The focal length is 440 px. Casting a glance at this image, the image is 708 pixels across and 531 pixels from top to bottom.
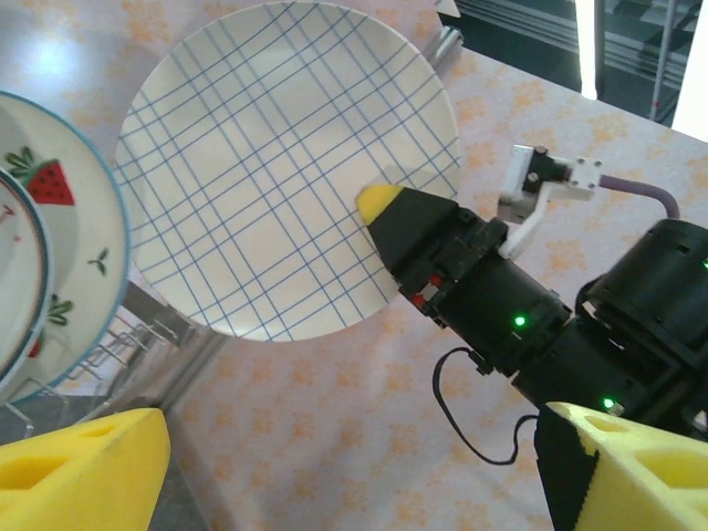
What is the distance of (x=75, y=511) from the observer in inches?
2.58

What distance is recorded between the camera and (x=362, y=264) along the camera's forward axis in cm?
30.1

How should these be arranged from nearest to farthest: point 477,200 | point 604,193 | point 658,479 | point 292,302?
point 658,479 → point 292,302 → point 604,193 → point 477,200

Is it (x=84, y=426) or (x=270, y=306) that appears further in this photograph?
(x=270, y=306)

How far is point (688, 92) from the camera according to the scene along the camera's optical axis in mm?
2070

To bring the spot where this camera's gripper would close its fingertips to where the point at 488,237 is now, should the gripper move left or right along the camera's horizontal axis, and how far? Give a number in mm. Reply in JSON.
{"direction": "right", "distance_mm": 74}

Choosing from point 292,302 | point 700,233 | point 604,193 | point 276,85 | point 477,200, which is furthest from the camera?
point 477,200

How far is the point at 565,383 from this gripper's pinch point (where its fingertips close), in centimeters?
17.9

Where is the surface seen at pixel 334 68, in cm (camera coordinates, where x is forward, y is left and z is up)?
(32.1, 1.0, 14.7)

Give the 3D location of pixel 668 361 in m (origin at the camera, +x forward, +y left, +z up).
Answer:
(0.216, -0.160, -0.047)

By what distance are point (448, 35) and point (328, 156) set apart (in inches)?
24.08

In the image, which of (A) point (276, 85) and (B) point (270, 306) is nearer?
(B) point (270, 306)

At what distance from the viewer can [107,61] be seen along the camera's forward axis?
1.658 feet

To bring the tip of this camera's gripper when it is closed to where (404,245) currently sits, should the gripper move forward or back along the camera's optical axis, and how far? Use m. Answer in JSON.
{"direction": "forward", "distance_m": 0.176}

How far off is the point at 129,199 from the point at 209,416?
2.185 feet

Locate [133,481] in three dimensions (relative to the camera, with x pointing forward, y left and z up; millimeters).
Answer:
(81, 40, -40)

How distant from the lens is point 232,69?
33.0 cm

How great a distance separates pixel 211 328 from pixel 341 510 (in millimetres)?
533

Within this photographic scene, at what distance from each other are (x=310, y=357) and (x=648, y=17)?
2.496 meters

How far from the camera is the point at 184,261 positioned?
0.313 m

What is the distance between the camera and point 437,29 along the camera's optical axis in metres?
0.785

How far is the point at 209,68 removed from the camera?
1.084 feet

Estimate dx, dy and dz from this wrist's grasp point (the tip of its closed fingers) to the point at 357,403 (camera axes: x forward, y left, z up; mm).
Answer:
(633, -14, -194)

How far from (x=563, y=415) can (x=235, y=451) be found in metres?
0.849

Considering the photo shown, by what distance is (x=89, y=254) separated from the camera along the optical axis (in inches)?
11.06

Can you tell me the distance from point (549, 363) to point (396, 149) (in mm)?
171

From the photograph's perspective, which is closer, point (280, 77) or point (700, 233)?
point (700, 233)
